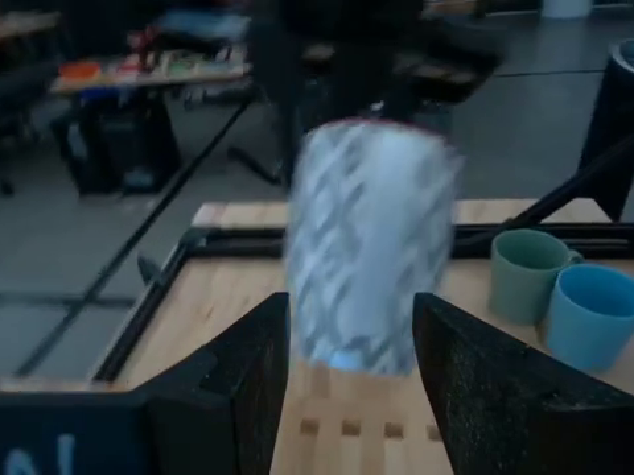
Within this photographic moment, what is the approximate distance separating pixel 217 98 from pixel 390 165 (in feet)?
14.52

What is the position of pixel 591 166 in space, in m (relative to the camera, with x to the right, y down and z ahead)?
(0.382, -0.099, 0.589)

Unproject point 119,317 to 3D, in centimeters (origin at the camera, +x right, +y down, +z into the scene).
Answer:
(-85.5, 34.6, 184.6)

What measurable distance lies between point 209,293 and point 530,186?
91.73 inches

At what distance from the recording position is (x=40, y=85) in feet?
10.57

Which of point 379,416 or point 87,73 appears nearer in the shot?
point 379,416

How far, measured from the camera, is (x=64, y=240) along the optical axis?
7.850ft

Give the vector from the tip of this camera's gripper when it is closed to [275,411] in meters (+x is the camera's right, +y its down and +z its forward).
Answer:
(-0.019, 0.015, -0.024)

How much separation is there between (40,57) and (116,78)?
3.402 feet

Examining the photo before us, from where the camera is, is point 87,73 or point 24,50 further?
point 24,50

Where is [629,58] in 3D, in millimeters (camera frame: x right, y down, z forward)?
(780, -447, 1054)

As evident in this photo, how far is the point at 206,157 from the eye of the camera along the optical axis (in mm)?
3168

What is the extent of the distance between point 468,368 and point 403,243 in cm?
7.1

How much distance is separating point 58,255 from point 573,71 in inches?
180.52

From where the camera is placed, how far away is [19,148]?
3.54 m

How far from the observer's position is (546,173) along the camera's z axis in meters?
2.59

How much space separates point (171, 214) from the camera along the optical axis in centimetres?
253.1

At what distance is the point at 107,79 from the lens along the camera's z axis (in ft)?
9.12

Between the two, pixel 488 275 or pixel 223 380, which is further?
pixel 488 275

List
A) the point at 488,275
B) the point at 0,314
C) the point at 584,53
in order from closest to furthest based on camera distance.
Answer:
the point at 488,275
the point at 0,314
the point at 584,53

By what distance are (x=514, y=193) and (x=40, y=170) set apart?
3.30m

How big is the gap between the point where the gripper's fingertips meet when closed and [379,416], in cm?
19.4

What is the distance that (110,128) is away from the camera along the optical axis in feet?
8.55

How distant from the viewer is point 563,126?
125.06 inches

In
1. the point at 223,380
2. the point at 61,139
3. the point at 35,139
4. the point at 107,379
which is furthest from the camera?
the point at 35,139

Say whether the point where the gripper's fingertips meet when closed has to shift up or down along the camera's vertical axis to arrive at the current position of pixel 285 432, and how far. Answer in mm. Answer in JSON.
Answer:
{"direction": "down", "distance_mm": 105}

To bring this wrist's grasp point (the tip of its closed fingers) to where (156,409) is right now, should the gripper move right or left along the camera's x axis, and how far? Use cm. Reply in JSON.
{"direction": "left", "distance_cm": 2.5}
